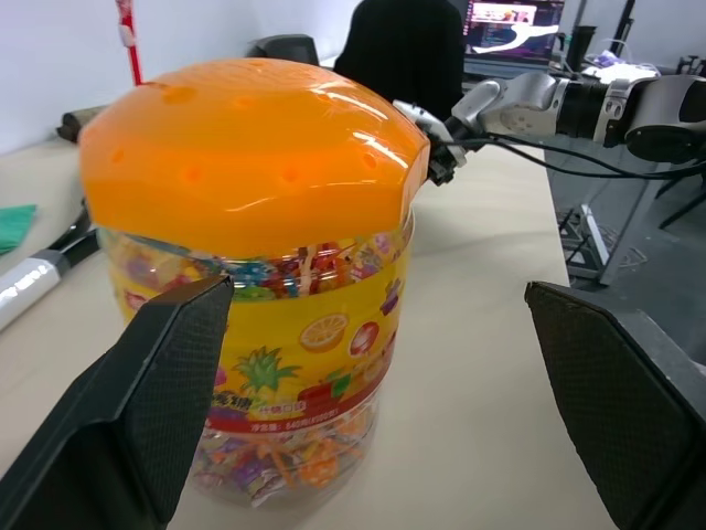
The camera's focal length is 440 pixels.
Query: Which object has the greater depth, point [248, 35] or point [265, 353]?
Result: point [248, 35]
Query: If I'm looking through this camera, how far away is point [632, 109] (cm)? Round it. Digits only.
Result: 38
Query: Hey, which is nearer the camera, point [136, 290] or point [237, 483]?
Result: point [136, 290]
